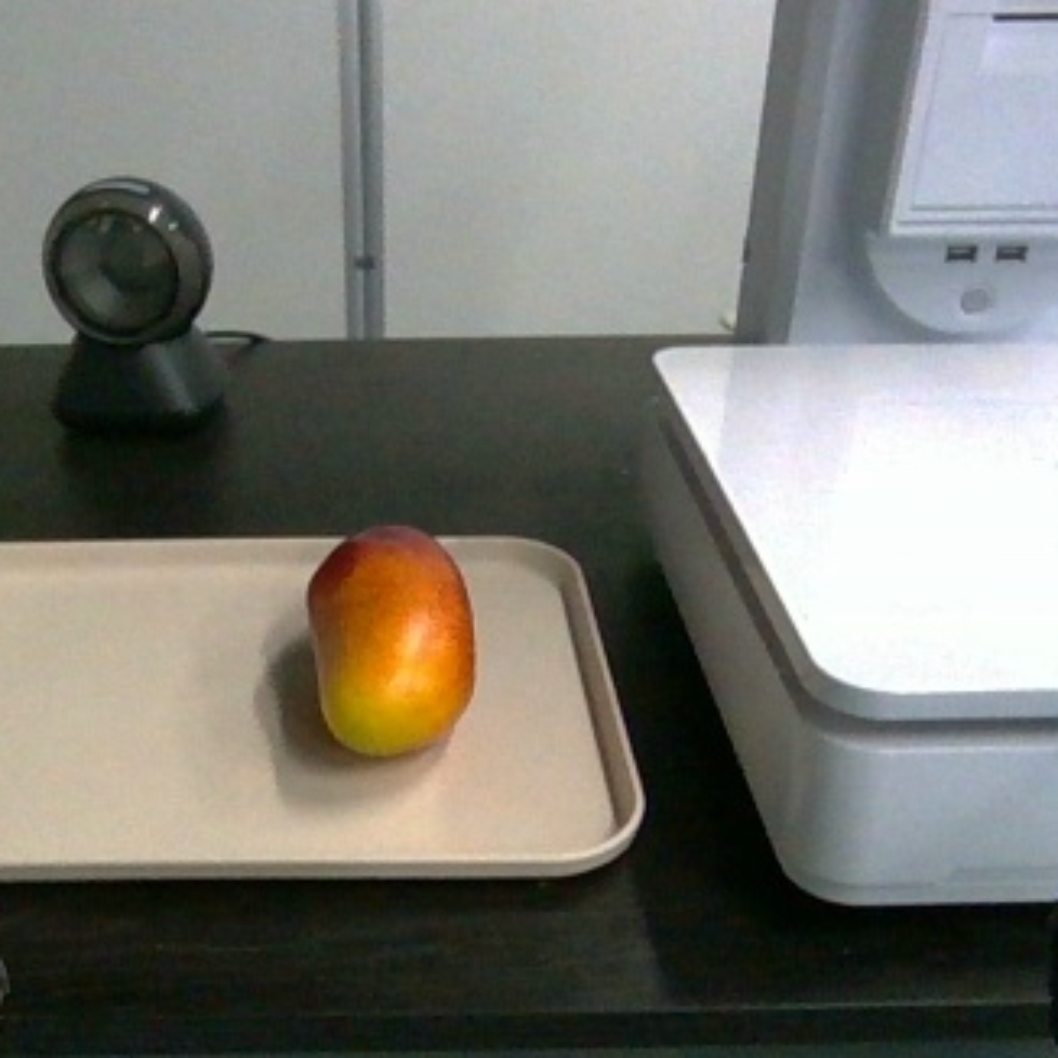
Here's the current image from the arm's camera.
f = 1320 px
Question: Suppose the dark red mango is centered in the frame; which way should the camera turn to center the round black barcode scanner instead, left or right?
Answer: left

Question: In the camera's image, would moving the round black barcode scanner straight to the left head it toward the dark red mango?
Answer: no

Question: Would the dark red mango need a longer hook than the round black barcode scanner to pull it in to the camera?
Answer: no

Question: Suppose the beige tray at (47, 722) and a cup placed at the exact middle of the image trade positions. Which way does the cup travel, left or right?
Answer: left

Question: If the goal is to get the beige tray at (47, 722) nearer the photo's vertical midline, should I tap its right or left side?
Answer: left

